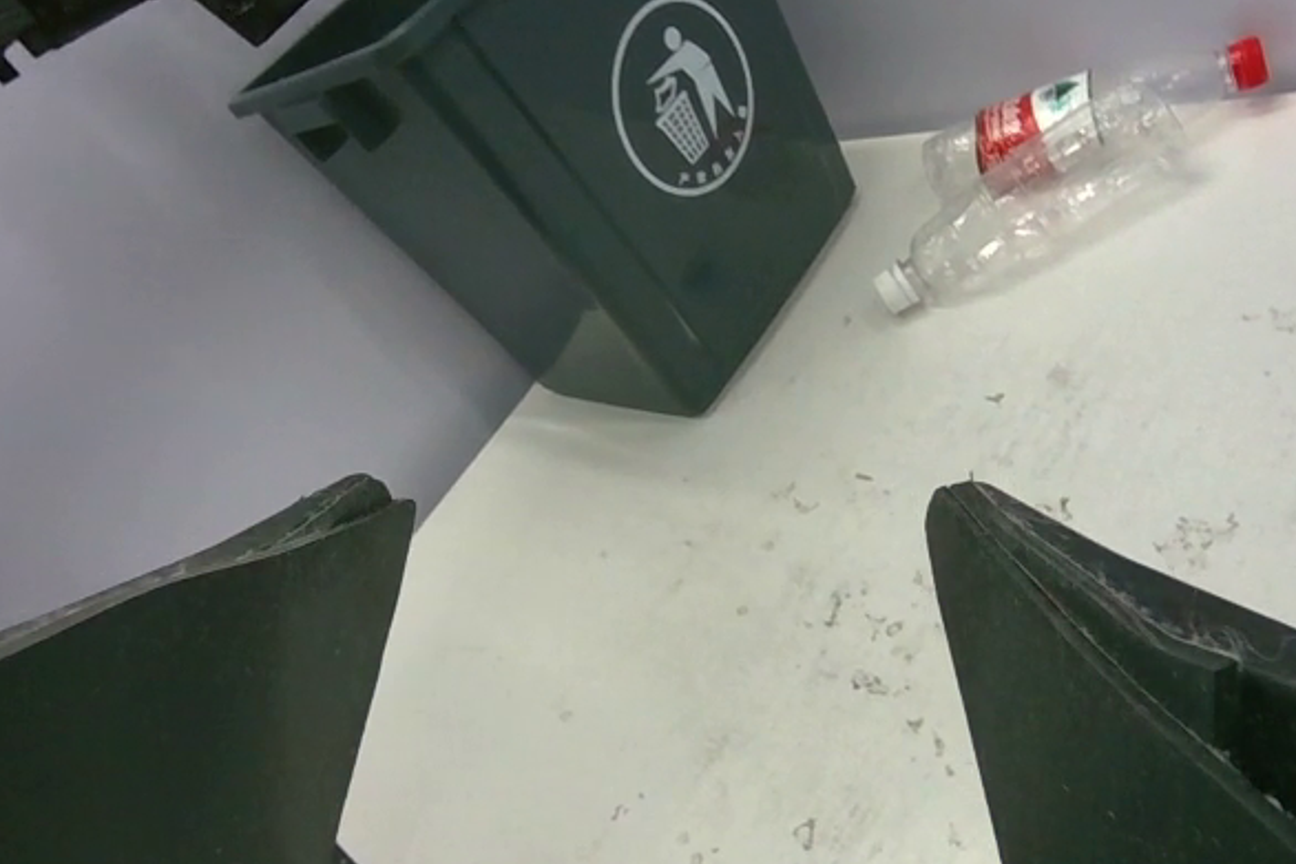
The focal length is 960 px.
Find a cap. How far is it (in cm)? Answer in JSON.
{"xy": [1246, 49], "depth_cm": 60.6}
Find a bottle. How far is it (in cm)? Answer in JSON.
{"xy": [998, 149], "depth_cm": 67.7}
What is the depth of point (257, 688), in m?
0.10
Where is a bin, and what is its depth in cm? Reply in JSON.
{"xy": [549, 102], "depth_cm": 56.6}
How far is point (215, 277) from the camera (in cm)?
72.3
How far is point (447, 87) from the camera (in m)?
0.53
